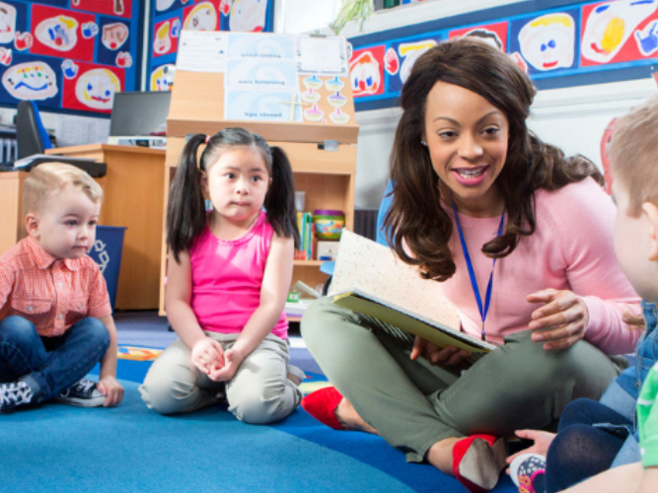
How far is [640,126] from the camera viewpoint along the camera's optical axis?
0.63m

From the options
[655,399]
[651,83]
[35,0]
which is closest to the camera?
[655,399]

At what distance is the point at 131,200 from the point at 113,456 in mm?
1957

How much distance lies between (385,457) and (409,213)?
1.23ft

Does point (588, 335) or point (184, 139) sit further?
point (184, 139)

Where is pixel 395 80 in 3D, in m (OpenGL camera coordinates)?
(0.25, 0.64, -3.18)

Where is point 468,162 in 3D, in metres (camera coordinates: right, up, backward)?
(0.19, 0.12, -1.19)

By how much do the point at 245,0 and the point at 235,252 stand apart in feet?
8.04

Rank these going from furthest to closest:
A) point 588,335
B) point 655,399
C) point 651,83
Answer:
1. point 651,83
2. point 588,335
3. point 655,399

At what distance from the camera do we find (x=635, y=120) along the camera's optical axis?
0.64 m

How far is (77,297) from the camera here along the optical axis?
1.58 meters

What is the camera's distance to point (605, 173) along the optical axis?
225 centimetres

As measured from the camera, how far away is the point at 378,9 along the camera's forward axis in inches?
128

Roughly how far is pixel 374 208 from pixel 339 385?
1.97m

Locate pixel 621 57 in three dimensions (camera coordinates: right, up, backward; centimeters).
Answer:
(87, 57, -256)

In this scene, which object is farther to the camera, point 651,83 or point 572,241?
point 651,83

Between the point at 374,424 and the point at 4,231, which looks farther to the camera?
the point at 4,231

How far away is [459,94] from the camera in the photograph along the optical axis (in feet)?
3.91

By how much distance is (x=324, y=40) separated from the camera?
9.56 feet

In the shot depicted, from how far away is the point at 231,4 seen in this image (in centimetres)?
386

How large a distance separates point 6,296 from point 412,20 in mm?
2087

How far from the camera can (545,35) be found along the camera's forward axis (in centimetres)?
274

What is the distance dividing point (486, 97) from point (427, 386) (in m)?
0.46
